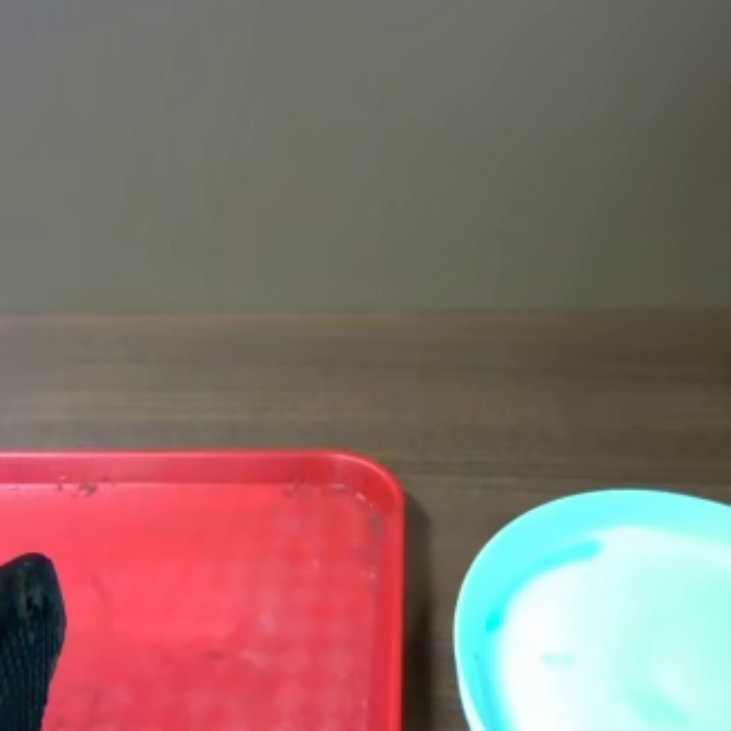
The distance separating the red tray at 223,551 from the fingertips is 0.297 metres.
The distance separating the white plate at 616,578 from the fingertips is 0.263 metres.
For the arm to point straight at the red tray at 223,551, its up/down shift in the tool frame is 0.184 metres down.
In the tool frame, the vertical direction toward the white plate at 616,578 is down.
